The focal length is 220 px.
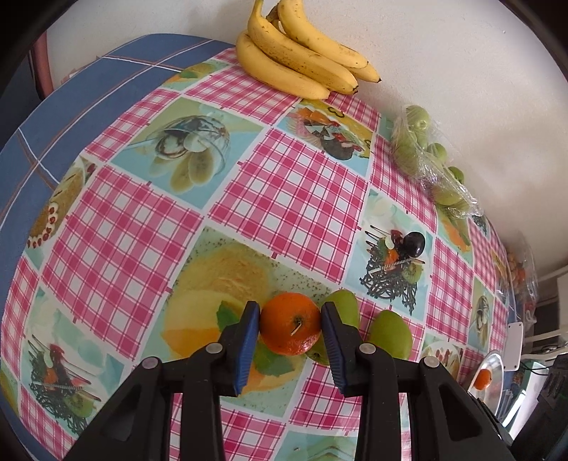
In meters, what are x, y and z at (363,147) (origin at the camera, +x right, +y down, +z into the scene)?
(0.100, -0.134, 0.253)

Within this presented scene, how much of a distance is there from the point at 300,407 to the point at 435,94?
46.8 cm

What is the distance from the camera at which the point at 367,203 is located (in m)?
0.22

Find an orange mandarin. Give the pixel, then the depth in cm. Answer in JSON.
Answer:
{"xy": [290, 323], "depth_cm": 11.0}

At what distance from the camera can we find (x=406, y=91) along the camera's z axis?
25.7 centimetres

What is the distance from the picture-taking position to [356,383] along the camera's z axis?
6.1cm

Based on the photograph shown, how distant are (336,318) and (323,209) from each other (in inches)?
4.93

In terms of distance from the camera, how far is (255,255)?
16.7 centimetres

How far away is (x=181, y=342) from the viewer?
0.13 m

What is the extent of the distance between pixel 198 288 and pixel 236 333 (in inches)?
2.95

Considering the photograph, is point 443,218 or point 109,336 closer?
point 109,336

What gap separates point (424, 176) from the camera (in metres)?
0.24

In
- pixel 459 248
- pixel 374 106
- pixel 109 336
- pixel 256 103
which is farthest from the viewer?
pixel 374 106

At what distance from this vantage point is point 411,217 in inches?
9.43

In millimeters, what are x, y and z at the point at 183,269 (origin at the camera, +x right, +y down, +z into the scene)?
(-76, 15, 147)

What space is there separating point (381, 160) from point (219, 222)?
0.742ft

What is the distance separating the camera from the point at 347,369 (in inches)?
2.63

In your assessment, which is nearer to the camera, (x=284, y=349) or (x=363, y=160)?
(x=284, y=349)
